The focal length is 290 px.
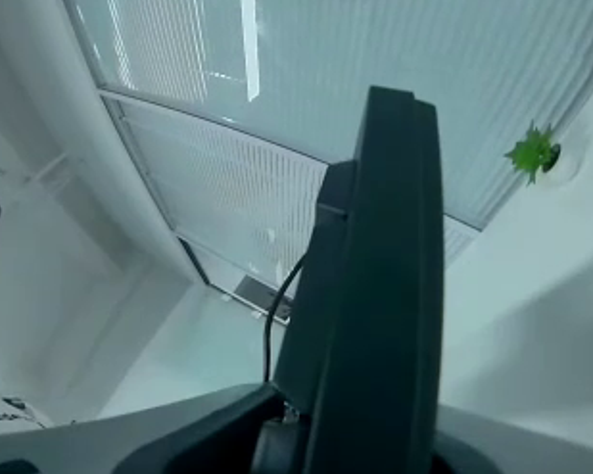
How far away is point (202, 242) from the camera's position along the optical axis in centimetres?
151.2

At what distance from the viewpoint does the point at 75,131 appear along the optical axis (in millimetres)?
1298

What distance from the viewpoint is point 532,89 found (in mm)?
392

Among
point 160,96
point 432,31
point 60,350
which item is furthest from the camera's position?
point 60,350

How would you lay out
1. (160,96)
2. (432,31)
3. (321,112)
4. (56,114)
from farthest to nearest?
(56,114)
(160,96)
(321,112)
(432,31)

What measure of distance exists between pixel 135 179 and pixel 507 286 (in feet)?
5.013

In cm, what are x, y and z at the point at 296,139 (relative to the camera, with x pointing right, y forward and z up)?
(-0.1, 74.7, 26.0)

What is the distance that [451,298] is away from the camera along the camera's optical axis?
68.1cm

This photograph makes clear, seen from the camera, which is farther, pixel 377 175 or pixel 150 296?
pixel 150 296

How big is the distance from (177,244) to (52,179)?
3.563ft

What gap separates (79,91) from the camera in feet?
3.268

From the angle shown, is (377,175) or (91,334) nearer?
(377,175)

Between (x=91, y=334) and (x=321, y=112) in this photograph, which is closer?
(x=321, y=112)

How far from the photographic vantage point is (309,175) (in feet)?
2.655

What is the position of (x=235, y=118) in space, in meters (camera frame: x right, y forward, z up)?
(-0.176, 0.790, 0.339)

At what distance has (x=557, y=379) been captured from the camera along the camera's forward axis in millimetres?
217

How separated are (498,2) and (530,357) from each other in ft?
1.740

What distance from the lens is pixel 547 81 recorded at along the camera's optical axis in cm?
36.7

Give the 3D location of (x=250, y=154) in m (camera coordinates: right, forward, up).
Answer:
(-0.141, 0.862, 0.251)

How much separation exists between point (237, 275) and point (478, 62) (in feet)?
4.783

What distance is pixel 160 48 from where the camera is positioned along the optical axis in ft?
2.331

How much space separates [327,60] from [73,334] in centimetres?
295.0

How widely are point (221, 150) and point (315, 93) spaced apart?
405 mm
